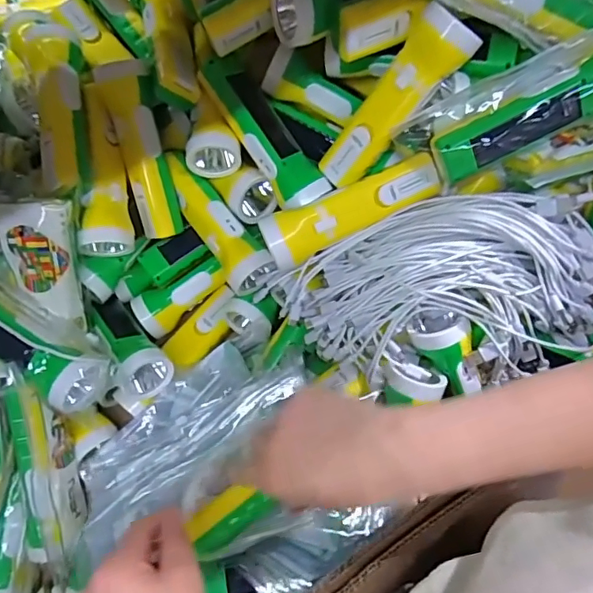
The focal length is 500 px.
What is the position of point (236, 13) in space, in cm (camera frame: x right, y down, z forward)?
(-5.2, -24.6, 43.9)

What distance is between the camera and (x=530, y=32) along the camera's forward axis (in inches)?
15.43

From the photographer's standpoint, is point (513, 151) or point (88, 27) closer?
point (513, 151)

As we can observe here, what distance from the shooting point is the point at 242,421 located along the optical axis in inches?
18.13

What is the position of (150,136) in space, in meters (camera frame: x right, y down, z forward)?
(-0.140, -0.153, 0.483)

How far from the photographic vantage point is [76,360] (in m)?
0.428

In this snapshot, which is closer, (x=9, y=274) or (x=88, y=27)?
(x=9, y=274)

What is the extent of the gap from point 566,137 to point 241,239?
0.298m

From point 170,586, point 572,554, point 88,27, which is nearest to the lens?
point 572,554

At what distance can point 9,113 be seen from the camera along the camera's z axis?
492mm

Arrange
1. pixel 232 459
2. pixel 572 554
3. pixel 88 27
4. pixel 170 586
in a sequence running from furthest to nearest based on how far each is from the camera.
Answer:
pixel 88 27
pixel 232 459
pixel 170 586
pixel 572 554

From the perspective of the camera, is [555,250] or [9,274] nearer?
[555,250]

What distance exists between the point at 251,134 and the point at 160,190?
0.106 metres

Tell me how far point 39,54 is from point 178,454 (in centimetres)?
39.7

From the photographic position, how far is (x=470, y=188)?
47.6cm

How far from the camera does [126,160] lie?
499 mm

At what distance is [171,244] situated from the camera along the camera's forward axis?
0.535m

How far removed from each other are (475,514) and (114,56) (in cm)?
55.2

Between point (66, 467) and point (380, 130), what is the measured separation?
42.2 cm

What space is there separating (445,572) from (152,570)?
7.06 inches

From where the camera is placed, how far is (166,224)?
0.503 metres

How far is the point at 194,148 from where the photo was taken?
483 millimetres

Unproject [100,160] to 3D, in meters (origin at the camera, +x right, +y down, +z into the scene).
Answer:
(-0.188, -0.131, 0.484)
